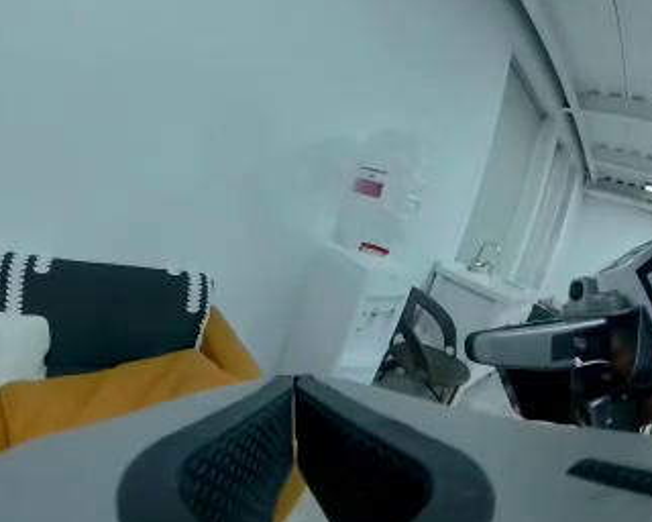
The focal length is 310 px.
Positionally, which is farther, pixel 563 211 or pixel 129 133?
pixel 563 211

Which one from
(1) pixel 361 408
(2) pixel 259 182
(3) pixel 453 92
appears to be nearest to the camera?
(1) pixel 361 408

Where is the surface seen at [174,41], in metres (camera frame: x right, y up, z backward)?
(-0.421, 0.619, -0.669)

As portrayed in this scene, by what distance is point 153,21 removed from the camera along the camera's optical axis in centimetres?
61.0

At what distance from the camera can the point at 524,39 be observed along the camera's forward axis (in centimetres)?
186.7

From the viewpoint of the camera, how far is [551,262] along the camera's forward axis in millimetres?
4296

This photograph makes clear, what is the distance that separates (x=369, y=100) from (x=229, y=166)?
662 mm

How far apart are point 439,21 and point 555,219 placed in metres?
3.517

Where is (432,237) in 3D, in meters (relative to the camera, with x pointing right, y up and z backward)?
(0.640, 0.131, -1.803)

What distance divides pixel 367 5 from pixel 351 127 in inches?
20.37

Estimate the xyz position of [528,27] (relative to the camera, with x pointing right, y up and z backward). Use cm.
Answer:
(171.6, 181.1, -186.6)

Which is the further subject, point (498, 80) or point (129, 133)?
point (498, 80)

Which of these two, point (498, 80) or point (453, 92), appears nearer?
point (453, 92)

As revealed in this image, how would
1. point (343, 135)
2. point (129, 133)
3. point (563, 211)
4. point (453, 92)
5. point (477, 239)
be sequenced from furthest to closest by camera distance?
point (563, 211) > point (477, 239) > point (453, 92) > point (343, 135) > point (129, 133)

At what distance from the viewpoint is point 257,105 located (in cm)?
89.6

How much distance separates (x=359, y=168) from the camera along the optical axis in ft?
3.771

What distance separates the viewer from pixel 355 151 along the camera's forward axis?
1.215m

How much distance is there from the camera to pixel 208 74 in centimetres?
76.7

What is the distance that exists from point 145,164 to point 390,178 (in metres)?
0.803

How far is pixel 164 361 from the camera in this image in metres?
0.688

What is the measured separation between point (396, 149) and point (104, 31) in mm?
1011

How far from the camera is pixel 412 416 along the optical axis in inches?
3.09

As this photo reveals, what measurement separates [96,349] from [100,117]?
67.0cm
